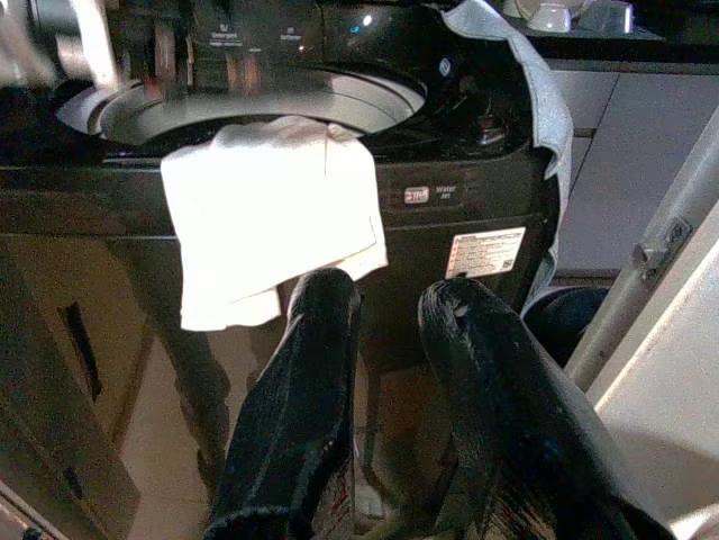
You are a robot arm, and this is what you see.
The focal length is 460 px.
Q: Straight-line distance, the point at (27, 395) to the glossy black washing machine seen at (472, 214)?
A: 48.5 cm.
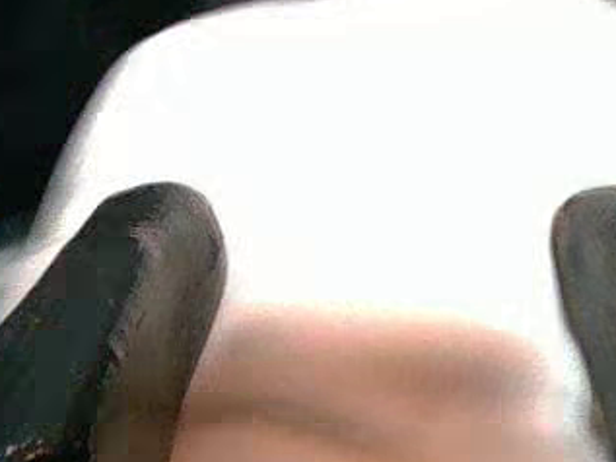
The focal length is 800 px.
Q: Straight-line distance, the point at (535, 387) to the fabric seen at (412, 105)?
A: 4.8 cm.
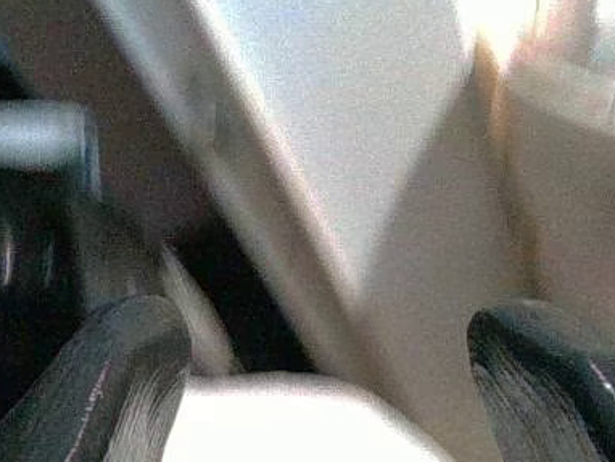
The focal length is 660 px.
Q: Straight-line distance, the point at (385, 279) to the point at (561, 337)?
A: 42.4 cm.
